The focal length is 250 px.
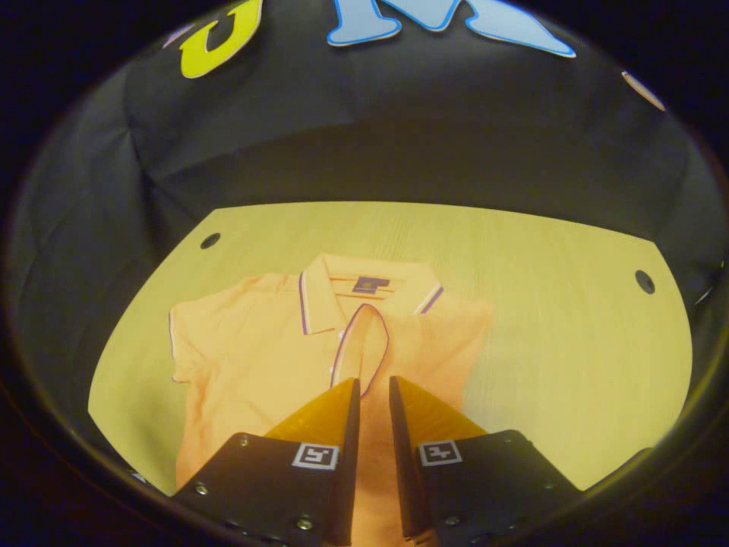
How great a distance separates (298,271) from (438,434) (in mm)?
297

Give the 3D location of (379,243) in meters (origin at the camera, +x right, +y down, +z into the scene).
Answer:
(0.022, -0.050, 0.357)

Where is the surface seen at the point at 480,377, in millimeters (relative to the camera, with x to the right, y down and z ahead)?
(108, 111, 190)

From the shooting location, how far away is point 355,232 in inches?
15.08

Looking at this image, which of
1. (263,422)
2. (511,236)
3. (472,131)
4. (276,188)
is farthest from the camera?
(276,188)

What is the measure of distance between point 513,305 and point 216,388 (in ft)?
1.180

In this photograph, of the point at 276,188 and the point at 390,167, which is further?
the point at 276,188

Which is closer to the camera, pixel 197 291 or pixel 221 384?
pixel 221 384

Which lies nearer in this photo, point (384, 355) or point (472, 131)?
point (384, 355)

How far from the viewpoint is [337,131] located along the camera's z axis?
0.330 meters

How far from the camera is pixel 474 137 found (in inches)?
11.17

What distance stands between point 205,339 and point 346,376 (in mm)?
205

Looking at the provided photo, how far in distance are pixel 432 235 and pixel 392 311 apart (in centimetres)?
16.1

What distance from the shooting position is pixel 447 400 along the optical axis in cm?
17.8

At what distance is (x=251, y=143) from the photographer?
1.235 ft

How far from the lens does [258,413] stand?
18.0cm

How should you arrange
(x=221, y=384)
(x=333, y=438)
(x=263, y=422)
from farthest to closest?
(x=221, y=384), (x=263, y=422), (x=333, y=438)

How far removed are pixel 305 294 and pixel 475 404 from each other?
23.5 cm

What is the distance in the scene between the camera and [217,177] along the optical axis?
464 mm

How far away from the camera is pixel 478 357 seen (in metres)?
0.207

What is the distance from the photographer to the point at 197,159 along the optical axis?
1.398ft

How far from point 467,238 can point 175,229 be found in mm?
846

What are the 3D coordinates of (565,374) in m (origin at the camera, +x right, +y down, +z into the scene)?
(0.205, 0.116, 0.165)
